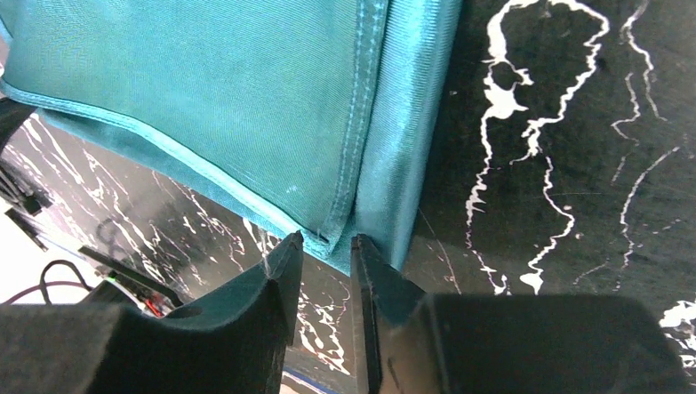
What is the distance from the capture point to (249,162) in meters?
0.16

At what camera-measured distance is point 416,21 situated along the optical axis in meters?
0.09

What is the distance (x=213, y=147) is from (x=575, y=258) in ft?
0.47

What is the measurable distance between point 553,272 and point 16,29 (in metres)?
0.24

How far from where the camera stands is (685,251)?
101mm

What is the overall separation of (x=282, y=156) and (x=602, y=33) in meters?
0.11

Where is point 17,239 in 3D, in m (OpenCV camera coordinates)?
(-0.534, 0.069, 0.609)

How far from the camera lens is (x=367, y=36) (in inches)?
3.86

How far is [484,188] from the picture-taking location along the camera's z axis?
12.0cm

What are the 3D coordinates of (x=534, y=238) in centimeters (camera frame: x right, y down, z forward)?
(6.0, 1.3, 12.3)

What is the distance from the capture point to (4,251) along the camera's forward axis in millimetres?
597

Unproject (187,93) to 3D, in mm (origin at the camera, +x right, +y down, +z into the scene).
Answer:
(-65, -42, 154)

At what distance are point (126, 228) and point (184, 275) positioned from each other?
0.217 feet

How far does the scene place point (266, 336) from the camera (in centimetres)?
8.3

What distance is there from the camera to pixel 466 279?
0.15m

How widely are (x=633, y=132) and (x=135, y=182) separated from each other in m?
0.27

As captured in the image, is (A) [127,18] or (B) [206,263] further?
(B) [206,263]

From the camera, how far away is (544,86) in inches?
3.62

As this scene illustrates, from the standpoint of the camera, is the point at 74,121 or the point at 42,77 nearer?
the point at 42,77

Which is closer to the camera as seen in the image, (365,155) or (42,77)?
(365,155)

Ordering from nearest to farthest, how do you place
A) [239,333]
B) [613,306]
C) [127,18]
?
[613,306] < [239,333] < [127,18]

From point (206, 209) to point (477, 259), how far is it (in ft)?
0.52

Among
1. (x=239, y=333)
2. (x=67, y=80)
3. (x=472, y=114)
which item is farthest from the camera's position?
(x=67, y=80)
